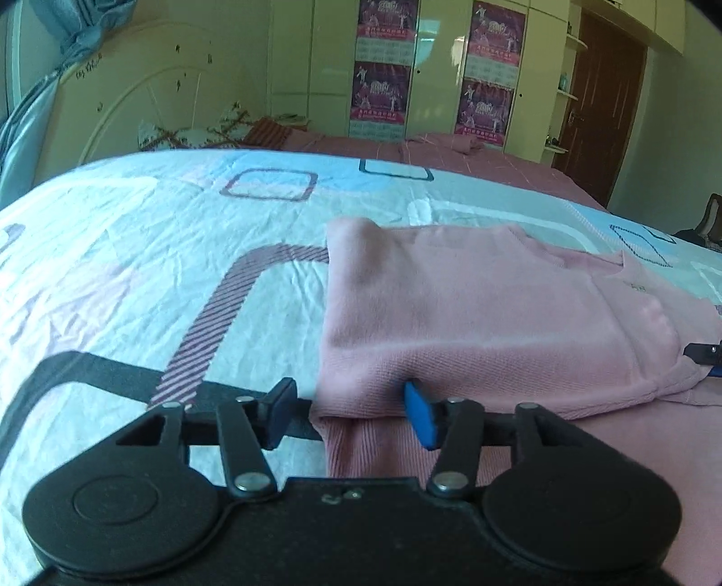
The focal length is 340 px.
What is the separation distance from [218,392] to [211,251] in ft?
0.470

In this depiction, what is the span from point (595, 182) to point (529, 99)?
1.416 meters

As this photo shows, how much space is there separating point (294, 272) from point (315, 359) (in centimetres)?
8.7

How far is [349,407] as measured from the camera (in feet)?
0.483

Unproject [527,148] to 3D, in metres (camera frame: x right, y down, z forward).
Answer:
(1.354, -1.208, 2.135)

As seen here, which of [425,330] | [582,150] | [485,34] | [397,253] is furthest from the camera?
[582,150]

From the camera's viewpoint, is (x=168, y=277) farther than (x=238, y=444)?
Yes

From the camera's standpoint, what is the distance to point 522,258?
284 millimetres

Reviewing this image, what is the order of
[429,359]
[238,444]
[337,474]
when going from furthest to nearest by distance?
[429,359] → [337,474] → [238,444]

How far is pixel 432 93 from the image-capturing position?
197.7 cm

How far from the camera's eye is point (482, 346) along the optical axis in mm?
174

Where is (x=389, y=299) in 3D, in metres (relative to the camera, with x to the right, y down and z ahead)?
(0.024, -0.004, 0.220)

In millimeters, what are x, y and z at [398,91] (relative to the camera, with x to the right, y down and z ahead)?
(324, -1502, 1996)

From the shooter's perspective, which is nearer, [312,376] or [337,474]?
[337,474]

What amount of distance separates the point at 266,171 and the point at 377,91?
2089mm

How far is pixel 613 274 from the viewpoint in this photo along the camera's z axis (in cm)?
29.5

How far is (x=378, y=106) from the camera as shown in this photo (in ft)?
6.819

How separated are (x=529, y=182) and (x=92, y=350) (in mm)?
1624

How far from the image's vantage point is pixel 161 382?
15.9 cm

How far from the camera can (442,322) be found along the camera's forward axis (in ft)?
0.691

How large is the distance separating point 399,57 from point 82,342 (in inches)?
96.42

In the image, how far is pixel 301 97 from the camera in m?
2.065

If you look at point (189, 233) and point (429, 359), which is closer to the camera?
point (429, 359)
